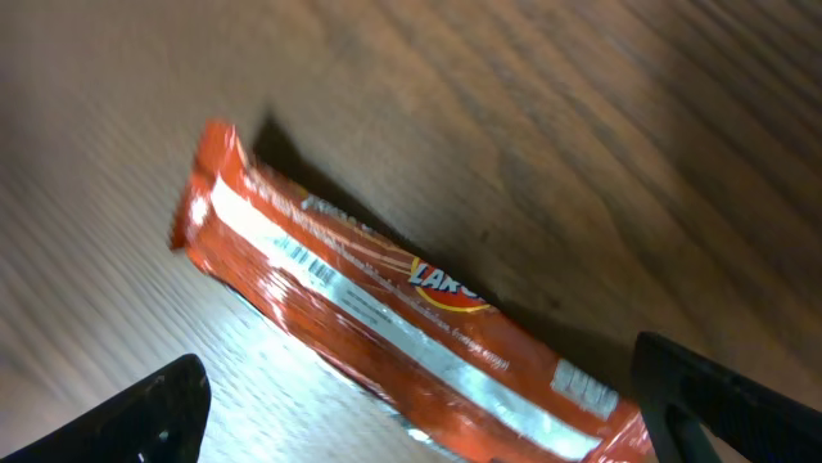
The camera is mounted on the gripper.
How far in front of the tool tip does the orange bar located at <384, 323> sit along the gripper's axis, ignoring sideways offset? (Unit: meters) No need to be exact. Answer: 0.04 meters
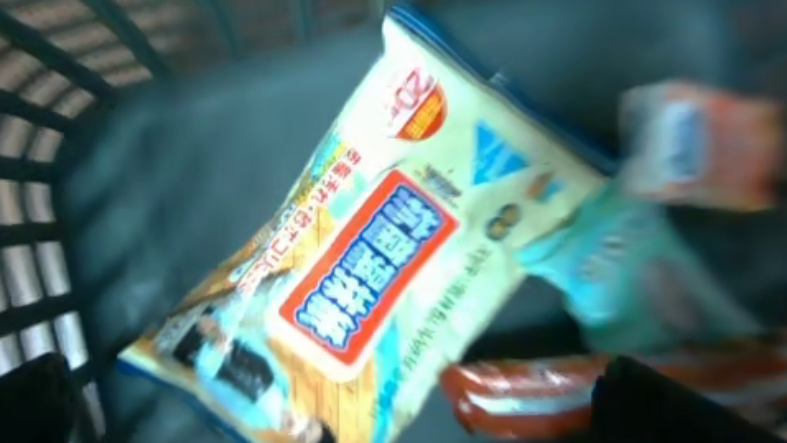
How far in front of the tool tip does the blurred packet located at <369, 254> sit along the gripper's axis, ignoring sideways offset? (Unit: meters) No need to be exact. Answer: 0.14 meters
